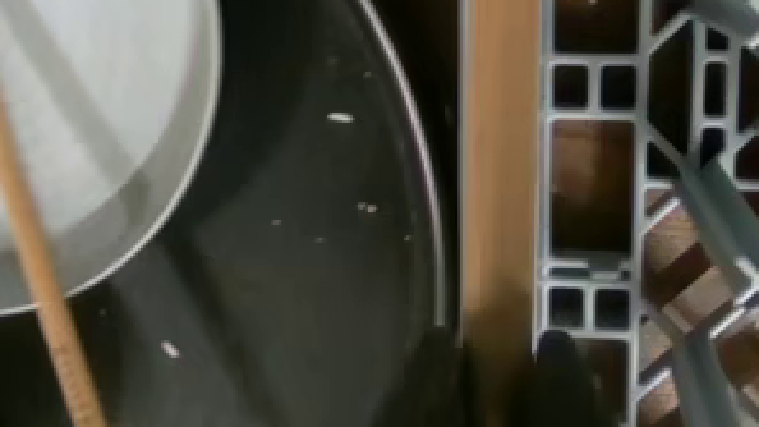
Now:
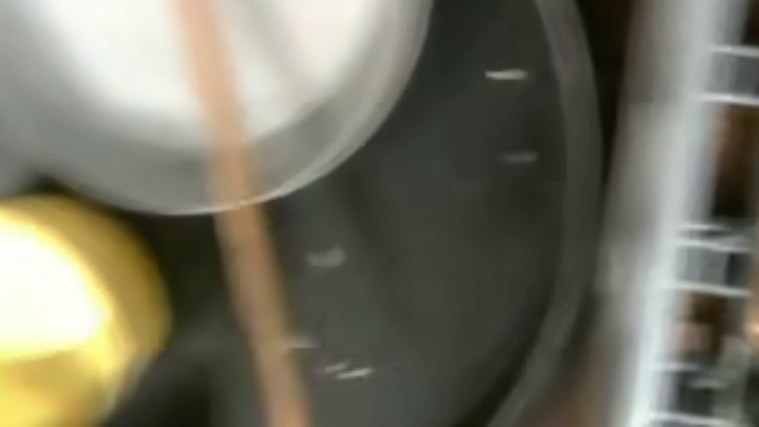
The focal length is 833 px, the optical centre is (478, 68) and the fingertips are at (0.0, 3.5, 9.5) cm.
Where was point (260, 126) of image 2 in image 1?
[75, 204]
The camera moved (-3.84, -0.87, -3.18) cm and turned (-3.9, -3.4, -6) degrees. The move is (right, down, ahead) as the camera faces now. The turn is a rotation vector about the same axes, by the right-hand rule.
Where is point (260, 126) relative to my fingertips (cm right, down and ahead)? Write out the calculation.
Match in image 1: (75, 204)
Lens distortion: small
Corrected for the turn = (75, 204) rotated by (3.9, 3.4, 6) degrees = (128, 105)
Shift in x = 128 - 260 = -132 px
Pixels from centre = 128 - 478 = -350 px
Depth = (focal length * move right - pixels from centre * move ahead) / shift = (833 * (-3.84) - (-350) * (-3.18)) / (-132) = (-3198.72 - 1113) / (-132) = -4311.72 / (-132) = 32.7 cm
Right of the camera = (x - centre x) * depth / focal length = (260 - 478) * 32.7 / 833 = -8.6 cm
Down from the camera = (y - centre y) * depth / focal length = (126 - 68) * 32.7 / 833 = 2.3 cm
Offset = (right, down, depth) - fingertips = (-8.6, 2.3, 32.7) - (0.0, 3.5, 9.5) = (-8.6, -1.2, 23.2) cm
Between the fingers? no
